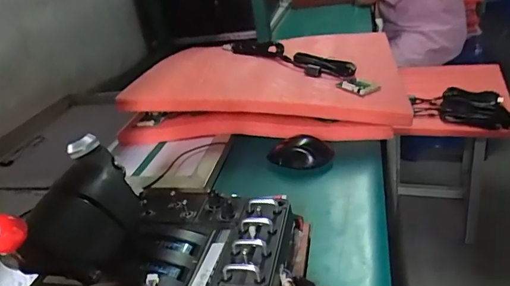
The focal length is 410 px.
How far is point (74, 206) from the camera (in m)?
0.362
